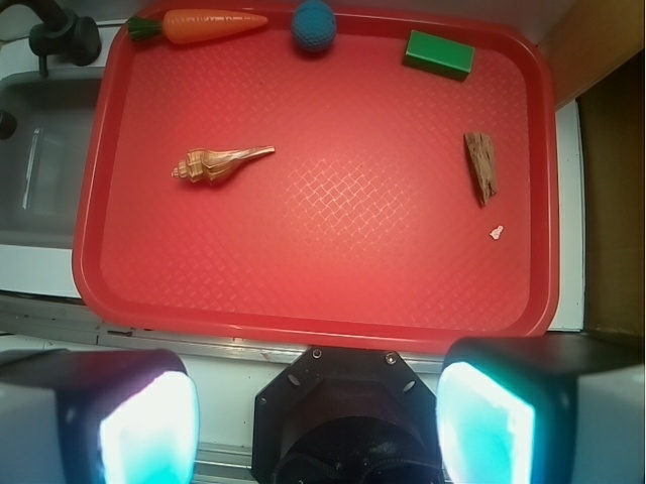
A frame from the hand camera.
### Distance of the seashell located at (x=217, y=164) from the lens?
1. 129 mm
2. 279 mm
2

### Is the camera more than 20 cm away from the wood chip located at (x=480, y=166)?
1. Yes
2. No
1

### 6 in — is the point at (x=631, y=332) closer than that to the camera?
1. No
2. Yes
1

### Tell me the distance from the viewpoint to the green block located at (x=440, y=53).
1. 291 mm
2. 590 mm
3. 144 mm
1

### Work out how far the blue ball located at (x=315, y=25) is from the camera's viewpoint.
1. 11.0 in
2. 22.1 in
1

